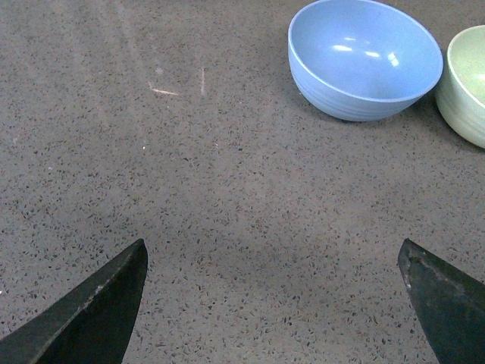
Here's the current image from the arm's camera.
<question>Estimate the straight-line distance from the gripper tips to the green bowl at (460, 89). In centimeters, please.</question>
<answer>approx 24.6 centimetres</answer>
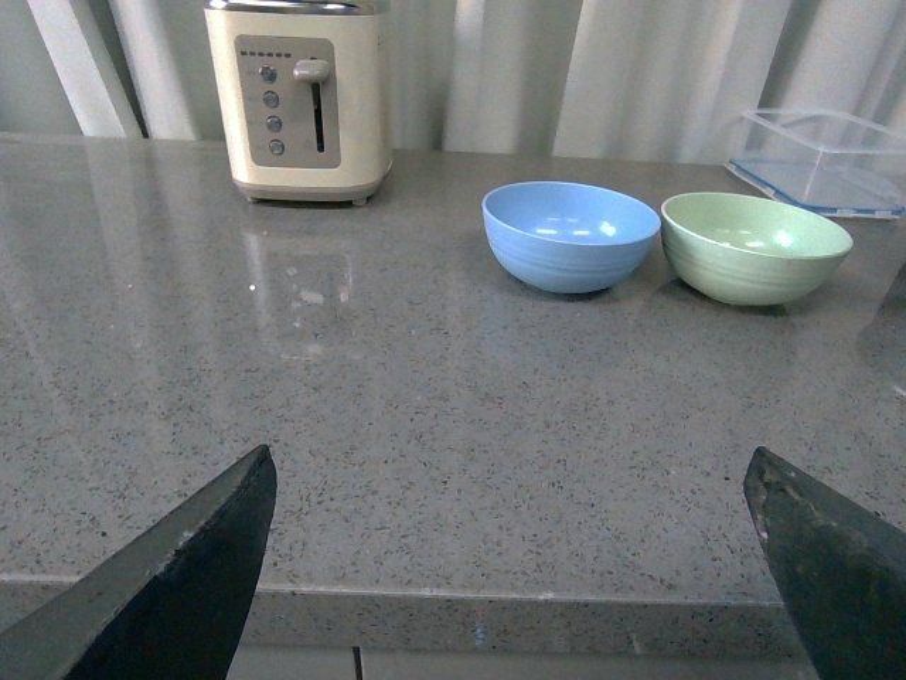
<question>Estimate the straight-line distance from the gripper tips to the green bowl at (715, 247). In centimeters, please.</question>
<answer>approx 35.0 centimetres</answer>
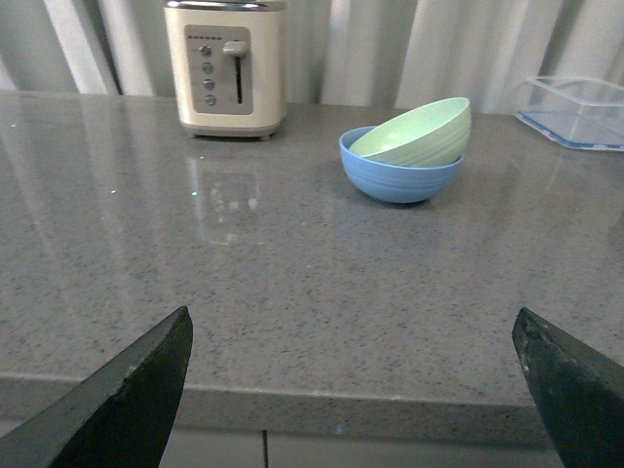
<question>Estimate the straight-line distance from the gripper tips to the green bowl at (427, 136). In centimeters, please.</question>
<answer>approx 31.7 centimetres</answer>
